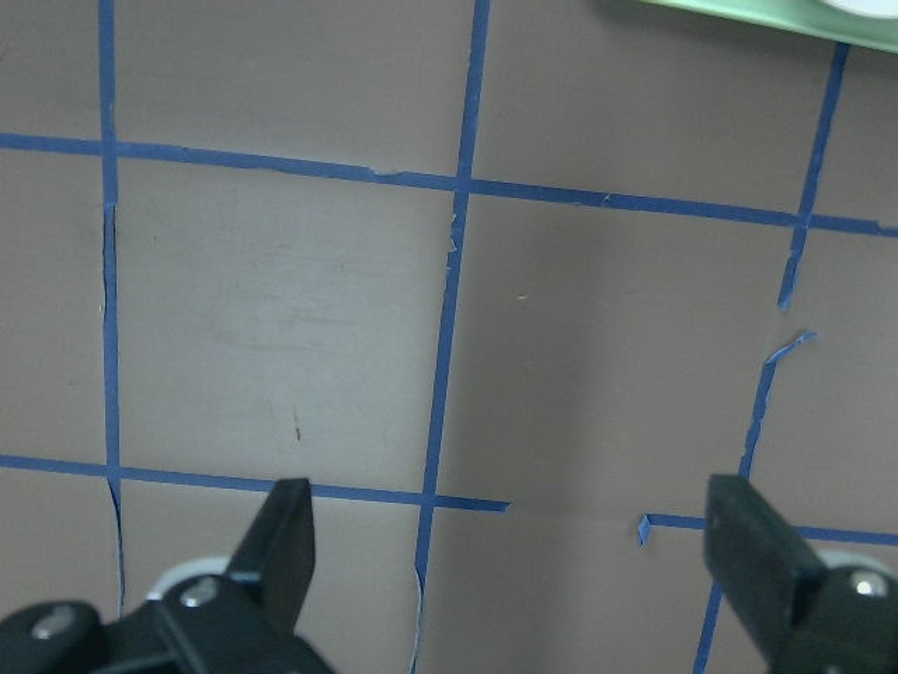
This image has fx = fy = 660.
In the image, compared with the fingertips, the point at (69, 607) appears lower.
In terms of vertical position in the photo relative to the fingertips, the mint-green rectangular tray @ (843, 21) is further up.
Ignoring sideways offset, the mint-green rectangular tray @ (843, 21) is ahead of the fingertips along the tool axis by 31.2 cm.
